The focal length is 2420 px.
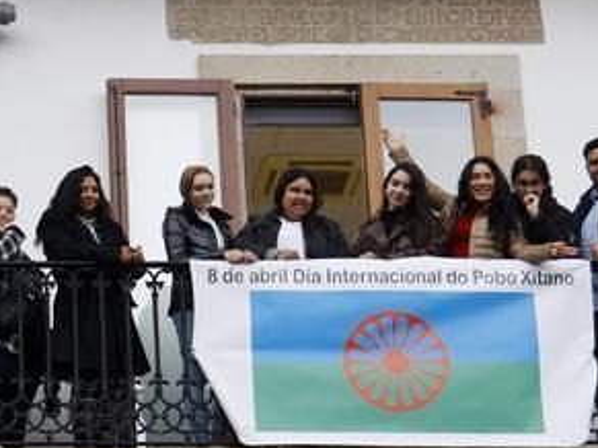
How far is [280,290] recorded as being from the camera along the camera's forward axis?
11.6 metres

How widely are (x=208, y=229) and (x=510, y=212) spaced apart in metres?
1.50

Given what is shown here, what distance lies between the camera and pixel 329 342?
11554 mm

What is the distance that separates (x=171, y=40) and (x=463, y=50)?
1633mm

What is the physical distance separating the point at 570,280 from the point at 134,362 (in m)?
2.14

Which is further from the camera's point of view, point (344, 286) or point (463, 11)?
point (463, 11)

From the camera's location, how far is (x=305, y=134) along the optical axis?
1351 centimetres

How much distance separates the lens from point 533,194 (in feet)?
39.9

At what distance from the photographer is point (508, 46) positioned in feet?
45.0

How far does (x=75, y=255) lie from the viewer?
1177 cm

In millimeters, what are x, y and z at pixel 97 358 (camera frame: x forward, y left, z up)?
(11612, 966, -648)

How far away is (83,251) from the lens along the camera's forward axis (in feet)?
38.7

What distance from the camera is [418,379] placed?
37.8ft

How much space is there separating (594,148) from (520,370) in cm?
147

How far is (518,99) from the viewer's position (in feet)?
44.5

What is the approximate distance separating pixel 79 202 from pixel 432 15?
2.80 metres

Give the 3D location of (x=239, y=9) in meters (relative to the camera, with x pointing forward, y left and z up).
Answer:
(13.63, 0.33, 1.21)

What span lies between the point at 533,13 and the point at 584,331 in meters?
2.69

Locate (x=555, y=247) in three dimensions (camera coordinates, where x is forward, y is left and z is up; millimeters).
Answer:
(11905, -1240, -114)
